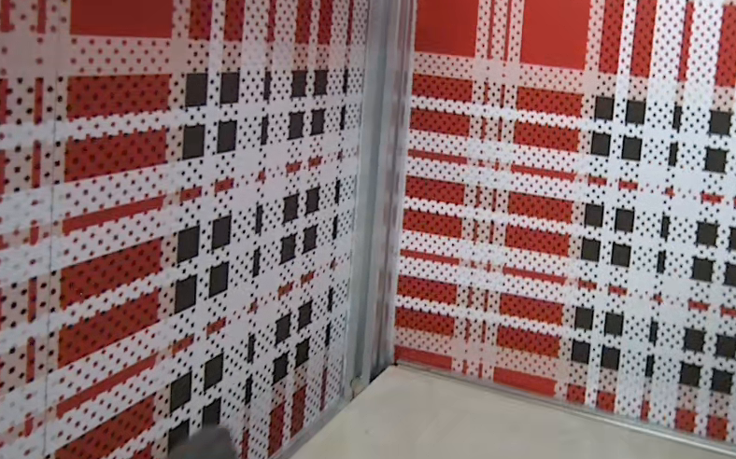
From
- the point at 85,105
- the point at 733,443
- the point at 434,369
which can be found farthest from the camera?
the point at 434,369

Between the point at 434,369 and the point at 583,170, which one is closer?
the point at 583,170

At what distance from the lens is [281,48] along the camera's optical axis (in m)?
0.525

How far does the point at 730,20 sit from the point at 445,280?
0.382 metres

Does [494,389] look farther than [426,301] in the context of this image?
No

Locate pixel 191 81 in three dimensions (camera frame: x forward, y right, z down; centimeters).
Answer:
(46.0, -11.3, -9.6)

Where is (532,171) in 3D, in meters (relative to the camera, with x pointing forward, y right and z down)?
(0.621, 0.166, -0.053)

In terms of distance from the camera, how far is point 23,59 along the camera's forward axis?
0.365 m

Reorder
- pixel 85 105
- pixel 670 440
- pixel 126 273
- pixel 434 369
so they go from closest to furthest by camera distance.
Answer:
pixel 85 105, pixel 126 273, pixel 670 440, pixel 434 369

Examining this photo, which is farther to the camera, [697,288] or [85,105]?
[697,288]

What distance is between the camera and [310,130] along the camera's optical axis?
584 mm

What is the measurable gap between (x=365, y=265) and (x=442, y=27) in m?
0.244

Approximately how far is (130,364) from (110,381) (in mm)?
15

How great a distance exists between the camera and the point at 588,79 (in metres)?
0.568

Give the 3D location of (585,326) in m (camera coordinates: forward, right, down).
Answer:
(0.637, 0.222, 0.095)

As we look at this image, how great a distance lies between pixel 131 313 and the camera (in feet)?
1.543

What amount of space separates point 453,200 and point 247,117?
0.242 m

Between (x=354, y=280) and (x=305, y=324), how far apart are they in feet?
0.239

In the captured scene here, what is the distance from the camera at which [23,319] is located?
409 mm

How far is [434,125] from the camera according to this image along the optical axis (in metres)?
0.656

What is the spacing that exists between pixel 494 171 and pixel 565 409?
22.6 cm

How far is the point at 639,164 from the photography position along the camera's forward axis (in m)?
0.567

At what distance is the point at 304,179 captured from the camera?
0.594m
